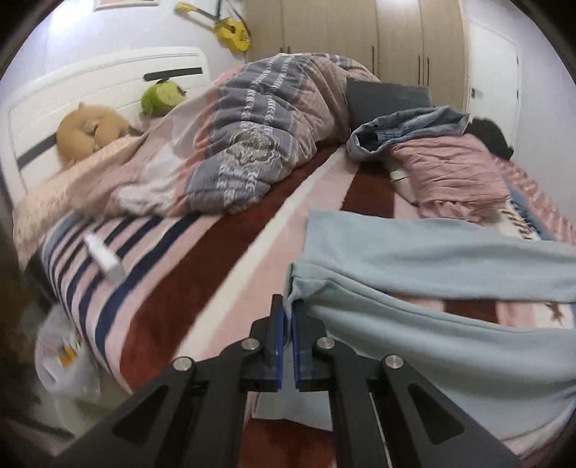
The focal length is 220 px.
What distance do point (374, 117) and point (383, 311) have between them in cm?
52.4

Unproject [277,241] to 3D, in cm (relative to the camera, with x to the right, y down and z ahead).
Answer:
(-1.1, -0.2, 25.3)

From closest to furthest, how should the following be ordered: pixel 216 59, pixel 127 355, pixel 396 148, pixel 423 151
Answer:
pixel 127 355, pixel 423 151, pixel 396 148, pixel 216 59

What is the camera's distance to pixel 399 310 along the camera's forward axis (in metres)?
0.14

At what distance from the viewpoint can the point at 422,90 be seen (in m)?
0.37

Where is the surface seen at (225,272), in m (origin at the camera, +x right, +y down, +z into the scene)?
(-0.063, 0.031, 0.222)

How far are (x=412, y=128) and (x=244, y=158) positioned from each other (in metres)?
0.32

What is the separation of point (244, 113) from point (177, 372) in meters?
0.40

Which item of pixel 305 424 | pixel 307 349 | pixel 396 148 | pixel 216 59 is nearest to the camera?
pixel 307 349

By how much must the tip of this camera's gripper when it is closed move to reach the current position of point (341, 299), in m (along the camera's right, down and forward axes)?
(0.041, 0.007, 0.025)

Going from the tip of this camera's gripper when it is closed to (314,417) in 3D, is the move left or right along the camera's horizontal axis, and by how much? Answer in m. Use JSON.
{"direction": "right", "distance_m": 0.020}

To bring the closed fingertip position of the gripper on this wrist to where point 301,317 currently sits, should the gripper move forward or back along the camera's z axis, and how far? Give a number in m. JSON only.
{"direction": "back", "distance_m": 0.031}

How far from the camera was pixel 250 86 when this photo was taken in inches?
14.34

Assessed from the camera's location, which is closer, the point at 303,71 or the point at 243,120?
the point at 243,120

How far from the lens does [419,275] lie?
0.19 meters

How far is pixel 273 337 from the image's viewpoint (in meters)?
0.08

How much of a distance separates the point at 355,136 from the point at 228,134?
228mm

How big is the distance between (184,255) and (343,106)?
54.3 cm

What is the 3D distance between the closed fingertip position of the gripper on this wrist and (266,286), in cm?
7.7

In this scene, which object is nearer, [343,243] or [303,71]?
[343,243]

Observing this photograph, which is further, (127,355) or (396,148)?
(396,148)

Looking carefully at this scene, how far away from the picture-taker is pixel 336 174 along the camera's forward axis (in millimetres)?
397

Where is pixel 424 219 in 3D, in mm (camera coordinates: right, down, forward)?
(180, -31, 246)

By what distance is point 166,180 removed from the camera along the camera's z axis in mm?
342

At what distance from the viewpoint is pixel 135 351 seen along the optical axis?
0.16 meters

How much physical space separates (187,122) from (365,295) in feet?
1.63

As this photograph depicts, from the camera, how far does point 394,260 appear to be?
8.09 inches
